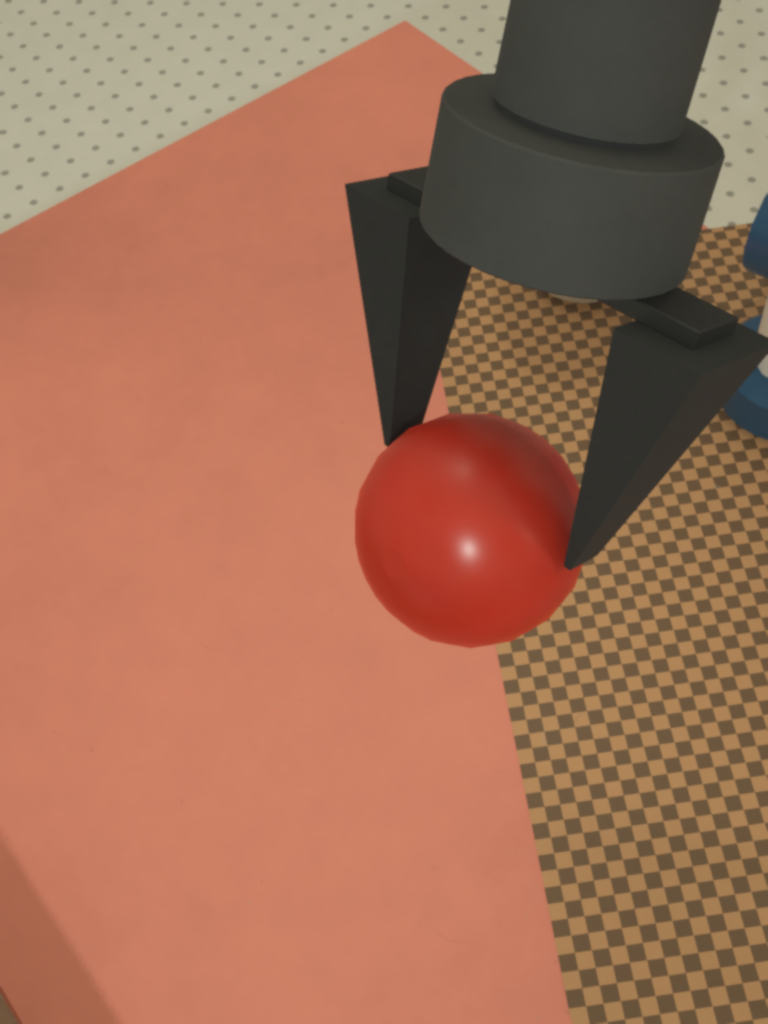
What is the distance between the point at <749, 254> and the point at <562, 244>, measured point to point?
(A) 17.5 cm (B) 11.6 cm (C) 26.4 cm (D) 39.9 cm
D
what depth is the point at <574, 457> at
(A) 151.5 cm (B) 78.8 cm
B
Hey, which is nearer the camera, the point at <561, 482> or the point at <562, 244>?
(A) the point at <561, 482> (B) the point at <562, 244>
B
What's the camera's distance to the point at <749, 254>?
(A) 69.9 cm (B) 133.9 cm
A
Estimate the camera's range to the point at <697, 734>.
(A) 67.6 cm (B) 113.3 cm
A
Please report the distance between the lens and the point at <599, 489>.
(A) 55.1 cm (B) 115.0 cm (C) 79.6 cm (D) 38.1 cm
D
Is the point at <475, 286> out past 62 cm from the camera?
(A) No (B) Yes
B
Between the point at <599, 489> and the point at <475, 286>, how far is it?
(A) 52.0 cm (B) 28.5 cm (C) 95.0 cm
A
